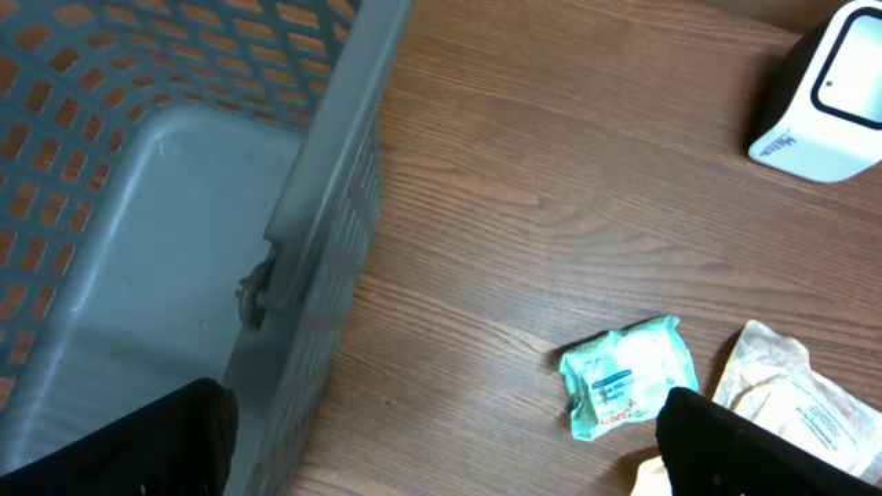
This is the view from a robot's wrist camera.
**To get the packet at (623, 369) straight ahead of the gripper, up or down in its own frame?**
down

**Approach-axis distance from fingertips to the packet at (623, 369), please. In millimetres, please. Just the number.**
215

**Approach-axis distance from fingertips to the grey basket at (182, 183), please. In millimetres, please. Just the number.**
309

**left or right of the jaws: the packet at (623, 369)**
right

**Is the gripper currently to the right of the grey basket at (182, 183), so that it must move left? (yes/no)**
yes

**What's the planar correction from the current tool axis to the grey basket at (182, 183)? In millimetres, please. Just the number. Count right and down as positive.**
-231, 50

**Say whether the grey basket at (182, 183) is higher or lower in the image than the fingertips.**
higher

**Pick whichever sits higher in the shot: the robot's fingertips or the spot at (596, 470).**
the robot's fingertips

